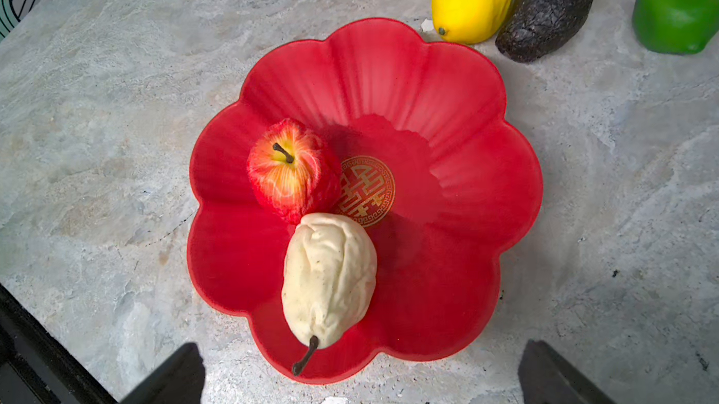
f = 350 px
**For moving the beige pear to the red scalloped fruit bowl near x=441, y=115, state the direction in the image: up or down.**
up

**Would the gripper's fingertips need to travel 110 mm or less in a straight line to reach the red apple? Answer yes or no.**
no

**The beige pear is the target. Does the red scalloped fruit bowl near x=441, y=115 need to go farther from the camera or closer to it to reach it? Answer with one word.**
closer

